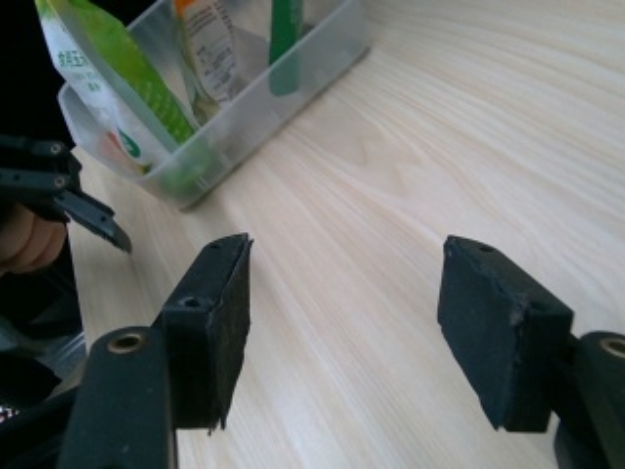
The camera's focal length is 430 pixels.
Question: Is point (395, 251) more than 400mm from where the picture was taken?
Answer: No

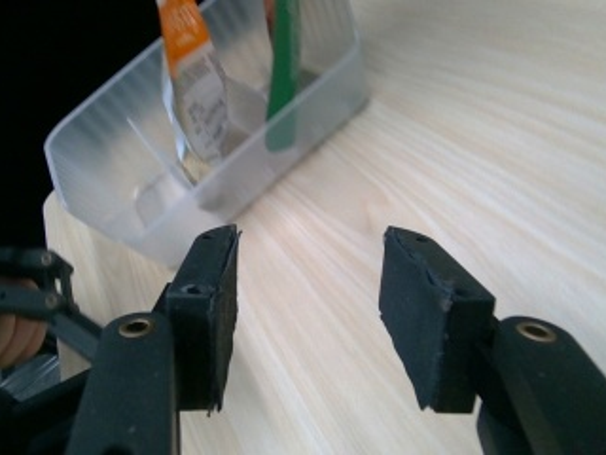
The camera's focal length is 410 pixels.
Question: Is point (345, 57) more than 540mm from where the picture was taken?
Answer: No

